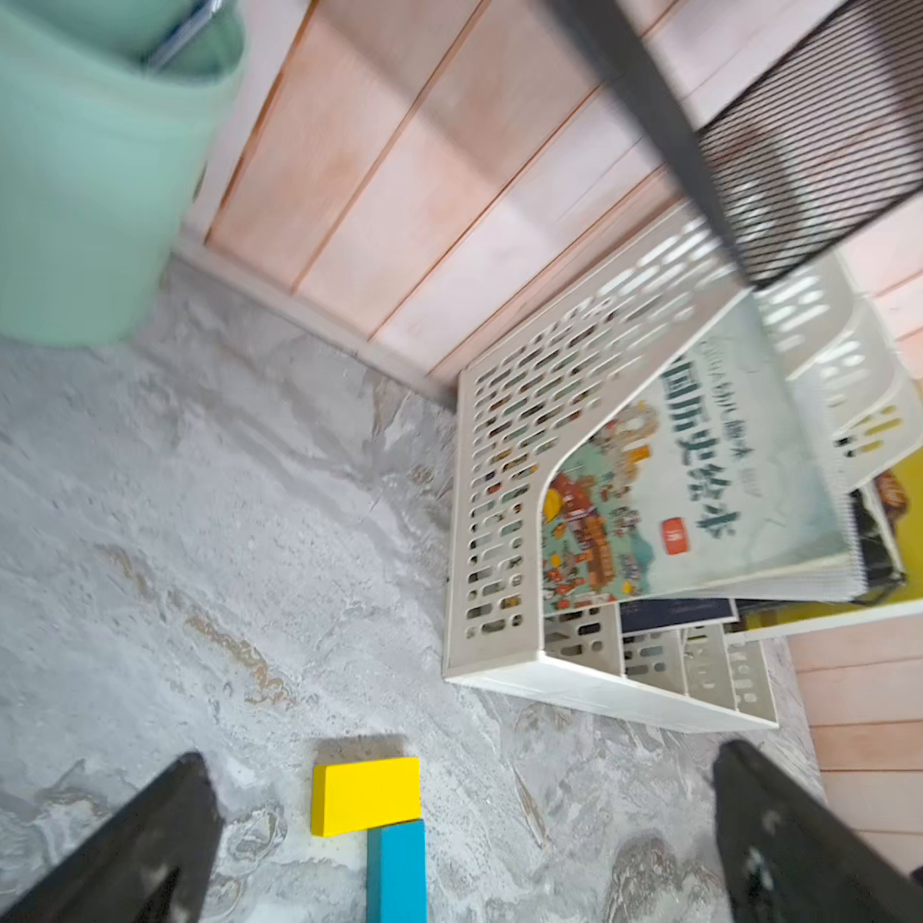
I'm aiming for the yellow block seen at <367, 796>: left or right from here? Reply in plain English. Measured against the claw, the yellow block seen at <367, 796> lies left.
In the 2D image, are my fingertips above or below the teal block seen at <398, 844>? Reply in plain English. In the 2D image, the fingertips are above the teal block seen at <398, 844>.
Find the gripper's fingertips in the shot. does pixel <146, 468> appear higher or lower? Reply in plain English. Pixel <146, 468> is higher in the shot.
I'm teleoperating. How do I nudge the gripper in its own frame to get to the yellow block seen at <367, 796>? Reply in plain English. The fingertips will meet the yellow block seen at <367, 796> after a gripper-frame move of 5.2 centimetres left, 18.2 centimetres down and 11.2 centimetres forward.
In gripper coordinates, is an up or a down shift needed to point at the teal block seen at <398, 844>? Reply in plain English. In the end effector's frame, pointing straight at the teal block seen at <398, 844> requires the gripper to move down.
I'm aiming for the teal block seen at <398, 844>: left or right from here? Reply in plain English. Measured against the claw, the teal block seen at <398, 844> lies left.
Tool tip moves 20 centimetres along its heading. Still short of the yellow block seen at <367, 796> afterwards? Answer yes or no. no
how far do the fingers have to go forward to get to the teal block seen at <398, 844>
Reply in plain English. Projected onto the approach axis, the distance from the fingertips to the teal block seen at <398, 844> comes to 10.2 centimetres.
